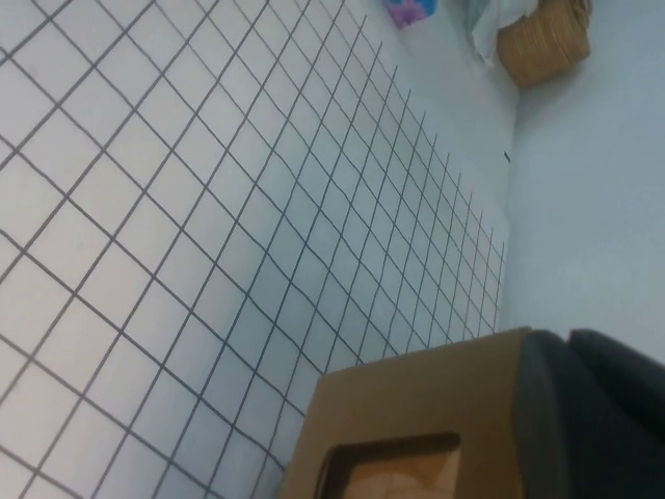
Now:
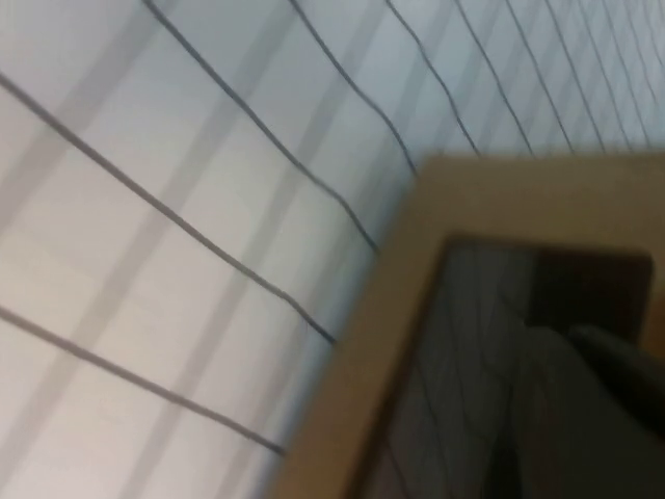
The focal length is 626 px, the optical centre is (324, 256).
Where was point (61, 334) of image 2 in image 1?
out of view
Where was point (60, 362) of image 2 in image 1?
out of view
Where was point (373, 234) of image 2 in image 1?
out of view
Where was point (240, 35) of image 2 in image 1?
[191, 429]
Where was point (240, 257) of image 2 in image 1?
out of view
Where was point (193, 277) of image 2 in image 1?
out of view
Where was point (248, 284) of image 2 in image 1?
out of view
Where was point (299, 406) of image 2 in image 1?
out of view
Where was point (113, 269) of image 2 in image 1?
out of view
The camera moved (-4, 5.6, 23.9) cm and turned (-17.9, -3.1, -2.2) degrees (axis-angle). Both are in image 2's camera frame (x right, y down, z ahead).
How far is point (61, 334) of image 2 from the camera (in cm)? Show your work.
In image 1: out of view, so can't triangulate
Estimated depth ≈ 17.9 cm
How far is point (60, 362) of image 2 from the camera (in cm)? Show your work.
In image 1: out of view, so can't triangulate
Estimated depth ≈ 17.9 cm
